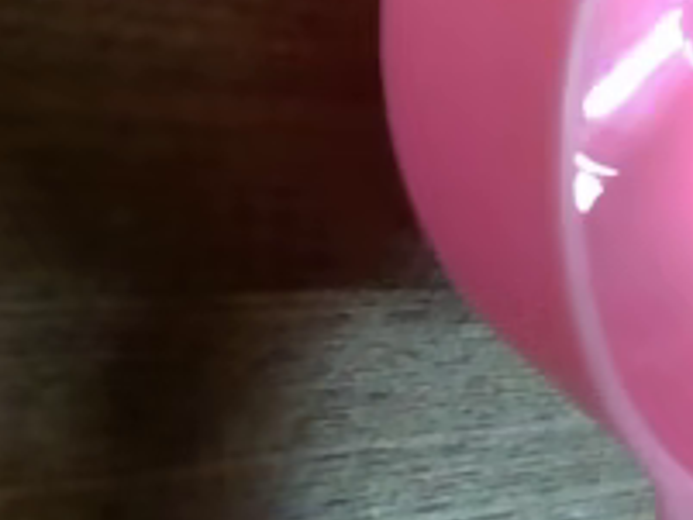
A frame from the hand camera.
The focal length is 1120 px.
Estimate the distance that separates the point at (101, 177) and the point at (36, 91). Measure in cm.
Answer:
0.8 cm
How far is the point at (101, 177) from where the picture was taken, in cm?
Answer:
8.5 cm
Could you estimate how far the point at (370, 290) is from the camera, in cm?
Answer:
9.9 cm
Which one is deeper in the image, the point at (560, 136) or the point at (129, 335)?
Answer:
the point at (129, 335)
